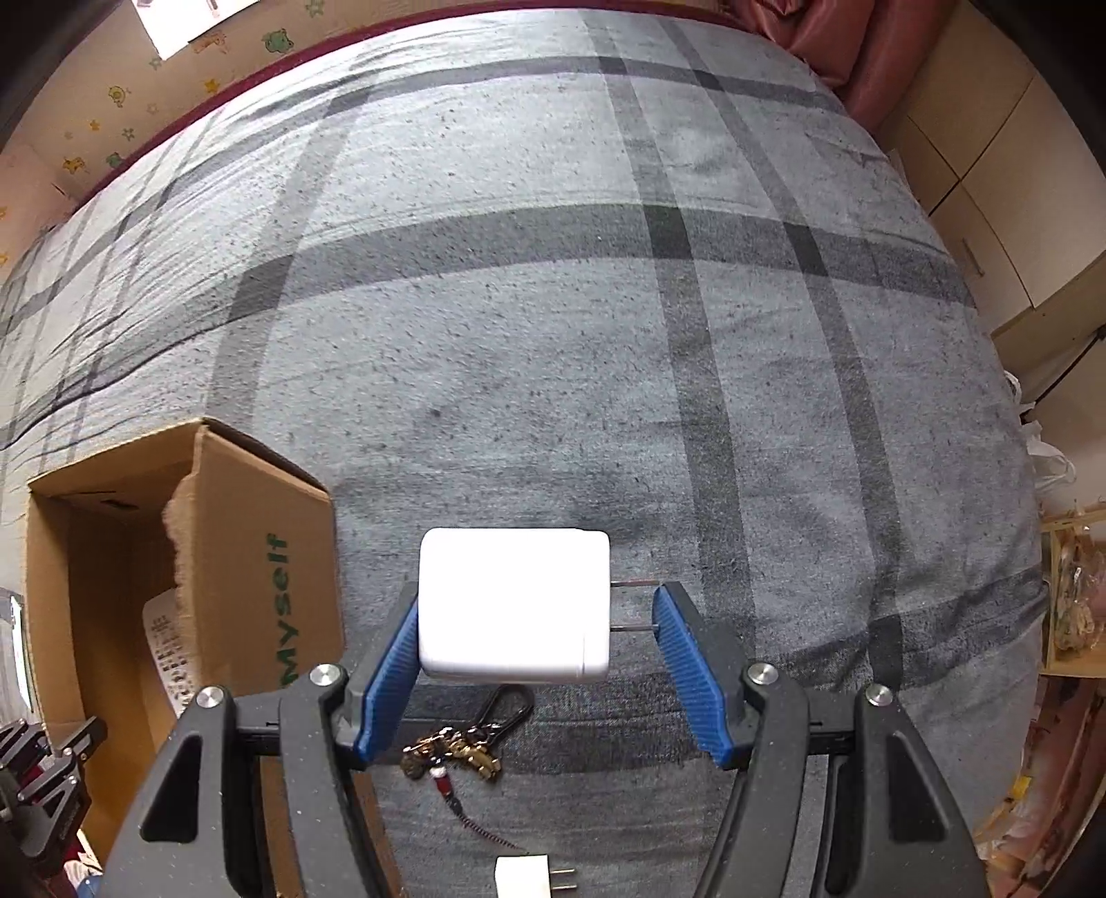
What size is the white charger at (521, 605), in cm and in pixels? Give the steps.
Actual size ≈ 4.7 cm
Edge pixels: (418, 605), (609, 605)
Size in pixels = 609 - 418 = 191 px
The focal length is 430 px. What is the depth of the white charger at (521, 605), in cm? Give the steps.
Distance = focal length · actual size / size in pixels = 430 · 4.7 / 191 = 10.6 cm
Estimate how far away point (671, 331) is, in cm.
23.2
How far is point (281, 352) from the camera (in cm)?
23.8
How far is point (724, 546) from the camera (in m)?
0.204
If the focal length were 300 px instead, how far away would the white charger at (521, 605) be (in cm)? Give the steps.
Distance = focal length · actual size / size in pixels = 300 · 4.7 / 191 = 7.4 cm
